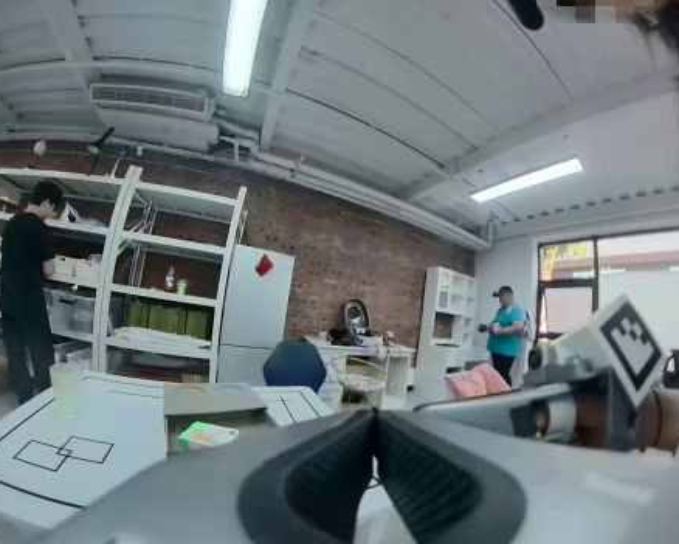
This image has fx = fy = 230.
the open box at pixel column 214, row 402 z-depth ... 47.9 centimetres
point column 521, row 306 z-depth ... 288.7 centimetres
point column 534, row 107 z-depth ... 132.3 centimetres
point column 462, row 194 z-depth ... 285.4 centimetres
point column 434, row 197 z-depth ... 308.3 centimetres
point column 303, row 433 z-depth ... 6.8 centimetres
